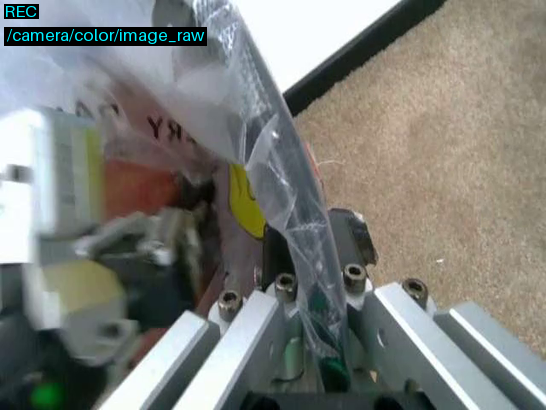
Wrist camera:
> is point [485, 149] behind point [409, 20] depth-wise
nope
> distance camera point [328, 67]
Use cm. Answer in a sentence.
The camera's distance to point [328, 67] comes out to 48 centimeters.
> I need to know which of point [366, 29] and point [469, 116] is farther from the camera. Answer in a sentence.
Of the two, point [366, 29] and point [469, 116], the farther is point [366, 29].
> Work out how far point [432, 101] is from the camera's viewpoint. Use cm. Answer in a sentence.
The depth of point [432, 101] is 42 centimeters.
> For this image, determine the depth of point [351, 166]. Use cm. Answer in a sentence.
From where the picture was taken, point [351, 166] is about 45 centimeters away.
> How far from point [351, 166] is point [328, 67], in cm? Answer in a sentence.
Point [351, 166] lies at a distance from point [328, 67] of about 14 centimeters.
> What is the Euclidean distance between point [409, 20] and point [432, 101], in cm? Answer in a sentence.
Taking depth into account, point [409, 20] and point [432, 101] are 13 centimeters apart.
